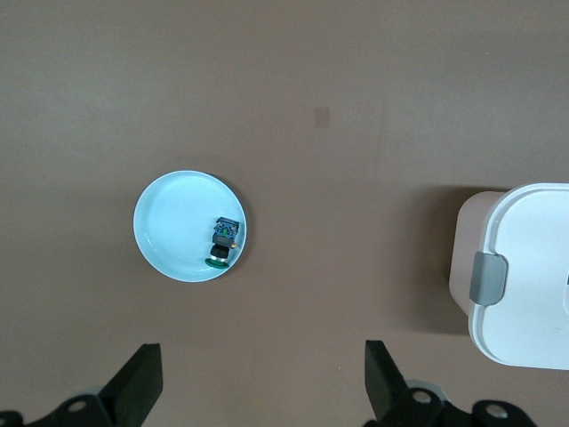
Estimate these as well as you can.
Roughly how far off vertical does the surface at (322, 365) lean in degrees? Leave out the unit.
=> 90
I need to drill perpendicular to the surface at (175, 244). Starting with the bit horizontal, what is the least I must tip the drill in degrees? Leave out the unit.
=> 88
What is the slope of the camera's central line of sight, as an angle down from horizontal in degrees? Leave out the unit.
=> 80
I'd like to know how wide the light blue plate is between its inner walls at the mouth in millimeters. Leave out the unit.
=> 167
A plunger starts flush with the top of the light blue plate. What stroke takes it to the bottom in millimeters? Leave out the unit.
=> 16
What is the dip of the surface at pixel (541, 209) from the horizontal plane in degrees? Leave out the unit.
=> 2
